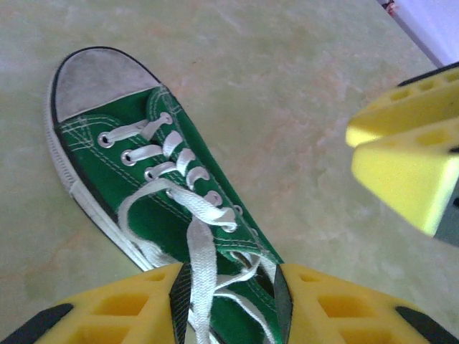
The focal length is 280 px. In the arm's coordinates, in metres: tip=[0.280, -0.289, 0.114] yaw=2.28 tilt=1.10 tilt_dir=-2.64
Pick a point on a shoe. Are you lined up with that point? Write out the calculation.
Shoe: at (108, 165)
Spot straight below the gripper: (196, 281)
Gap right in the image ≈ -0.052 m
Gap up in the image ≈ 0.065 m
Image right, in the arm's axes = (cos(yaw), sin(yaw)) = (cos(2.28), sin(2.28)) = (-0.651, 0.759)
Image up, in the arm's axes = (-sin(yaw), cos(yaw)) = (-0.759, -0.651)
Move = gap right × image right + gap up × image up = -0.052 × (-0.651, 0.759) + 0.065 × (-0.759, -0.651) = (-0.015, -0.082) m
Target = tip + move = (0.280, -0.289) + (-0.015, -0.082) = (0.265, -0.371) m
Distance to move = √((-0.015)² + (-0.082)²) = 0.083 m
Lined up (within 0.02 m)? 0.083 ≥ 0.02, so no
